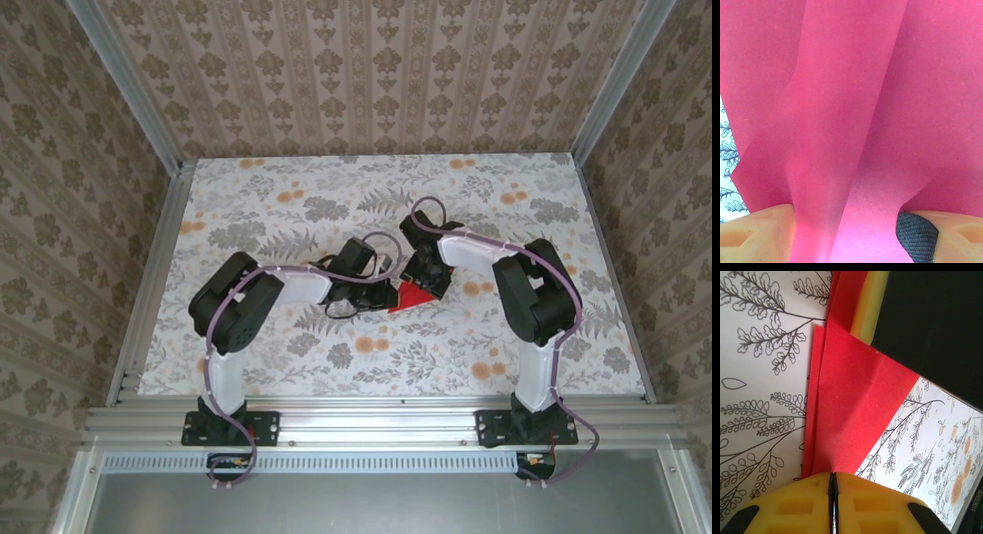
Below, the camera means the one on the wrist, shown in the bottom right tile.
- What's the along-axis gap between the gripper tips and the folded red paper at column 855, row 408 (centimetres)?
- Approx. 1.9 cm.
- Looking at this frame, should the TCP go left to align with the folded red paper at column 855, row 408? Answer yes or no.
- No.
